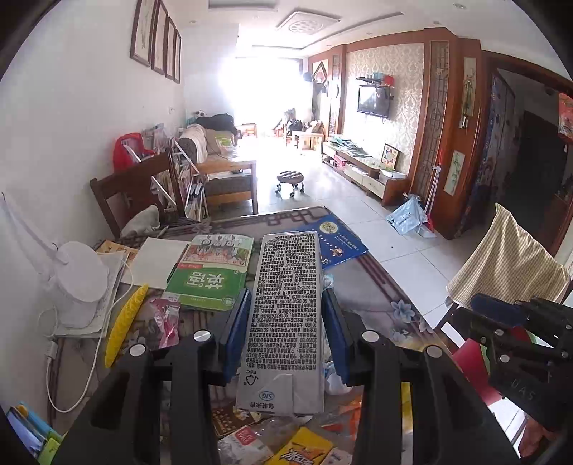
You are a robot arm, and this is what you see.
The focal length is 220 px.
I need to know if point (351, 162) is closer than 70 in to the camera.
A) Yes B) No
B
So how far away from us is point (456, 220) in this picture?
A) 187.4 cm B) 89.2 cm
A
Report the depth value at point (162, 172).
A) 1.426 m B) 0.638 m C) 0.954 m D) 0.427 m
C
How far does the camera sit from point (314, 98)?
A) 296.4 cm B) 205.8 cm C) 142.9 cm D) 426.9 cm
D
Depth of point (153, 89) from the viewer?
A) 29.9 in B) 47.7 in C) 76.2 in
B
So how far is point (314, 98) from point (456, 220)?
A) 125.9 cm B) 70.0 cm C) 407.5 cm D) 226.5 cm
C
